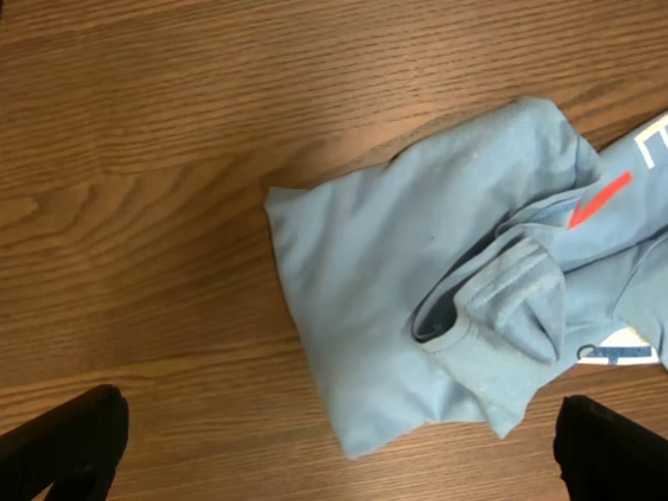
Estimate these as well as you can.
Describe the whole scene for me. A light blue garment lies crumpled on a brown wood-grain surface, running off the right side of the photo. Parts of a white, red and dark blue print show on the fabric. Black gripper fingers poke in at the lower left and lower right.
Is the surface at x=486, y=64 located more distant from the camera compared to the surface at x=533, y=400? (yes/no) No
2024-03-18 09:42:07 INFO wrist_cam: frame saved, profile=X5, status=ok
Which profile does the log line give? X5
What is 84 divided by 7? 84 divided by 7 is 12.
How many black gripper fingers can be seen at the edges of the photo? Two black gripper fingers can be seen.
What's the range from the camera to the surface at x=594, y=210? 27.5 cm
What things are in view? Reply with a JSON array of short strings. ["crumpled fabric garment", "wood-grain surface", "gripper fingers"]
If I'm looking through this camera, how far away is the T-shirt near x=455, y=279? 27.8 cm
